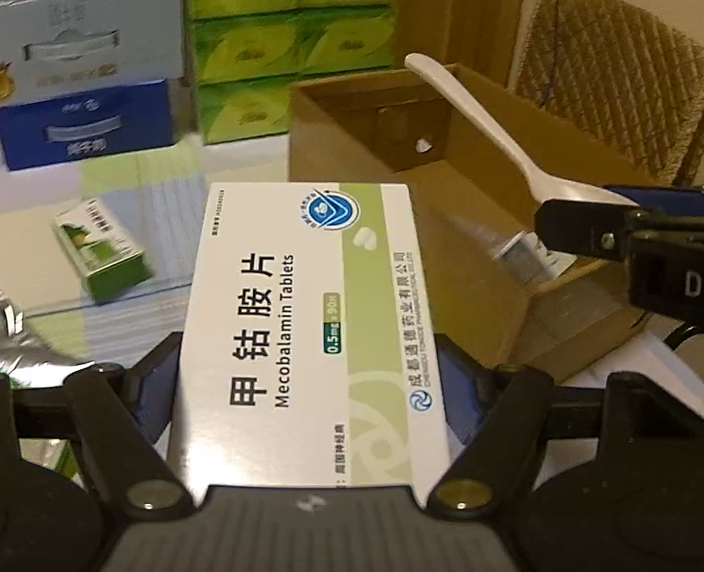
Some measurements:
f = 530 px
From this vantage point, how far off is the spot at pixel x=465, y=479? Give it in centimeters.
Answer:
Its depth is about 6.9 cm.
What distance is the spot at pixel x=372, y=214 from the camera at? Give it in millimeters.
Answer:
Roughly 169 mm from the viewpoint.
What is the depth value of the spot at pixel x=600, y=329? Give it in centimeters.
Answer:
The camera is 36.4 cm from the spot at pixel x=600, y=329.
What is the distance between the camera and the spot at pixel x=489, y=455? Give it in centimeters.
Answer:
Roughly 7.5 cm.
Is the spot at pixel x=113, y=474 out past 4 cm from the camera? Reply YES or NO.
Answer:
YES
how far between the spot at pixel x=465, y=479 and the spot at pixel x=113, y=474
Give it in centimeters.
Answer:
It comes to 4.8 cm.
